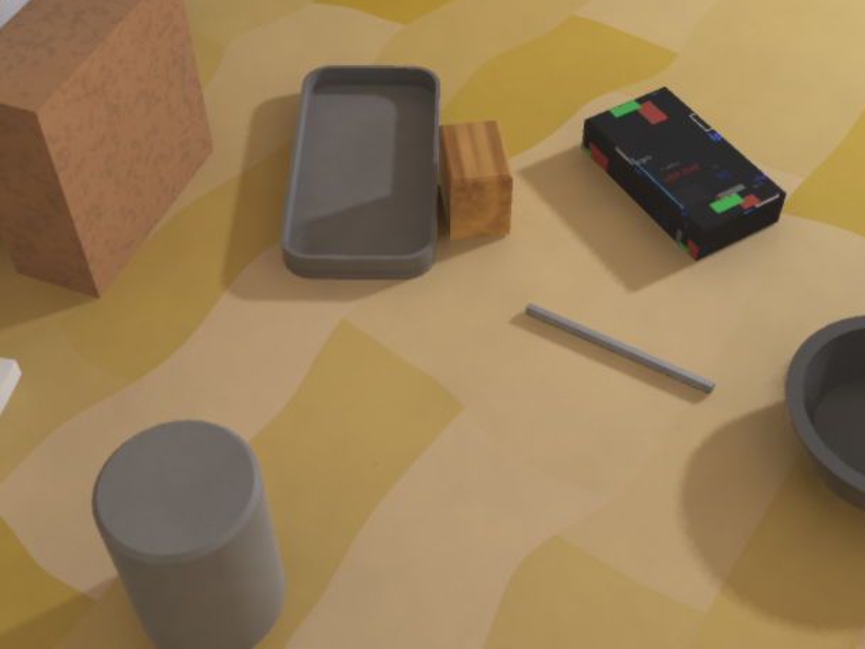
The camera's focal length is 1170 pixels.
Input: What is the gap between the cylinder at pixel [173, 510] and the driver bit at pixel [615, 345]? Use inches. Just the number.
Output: 4
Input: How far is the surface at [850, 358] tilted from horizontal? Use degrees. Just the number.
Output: 66
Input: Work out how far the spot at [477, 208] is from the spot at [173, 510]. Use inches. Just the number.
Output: 6
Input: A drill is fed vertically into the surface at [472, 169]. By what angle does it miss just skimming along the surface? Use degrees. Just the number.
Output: 90
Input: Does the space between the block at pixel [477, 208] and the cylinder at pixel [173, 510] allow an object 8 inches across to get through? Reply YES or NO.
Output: NO
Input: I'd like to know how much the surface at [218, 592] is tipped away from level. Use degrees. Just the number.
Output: 90
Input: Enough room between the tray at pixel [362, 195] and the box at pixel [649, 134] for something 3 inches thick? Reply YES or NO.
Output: NO
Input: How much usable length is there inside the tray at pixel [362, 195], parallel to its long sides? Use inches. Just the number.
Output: 4
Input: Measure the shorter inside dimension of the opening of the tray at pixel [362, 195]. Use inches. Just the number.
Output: 2
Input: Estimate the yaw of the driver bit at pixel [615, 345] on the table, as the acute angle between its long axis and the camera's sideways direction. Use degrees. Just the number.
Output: 31
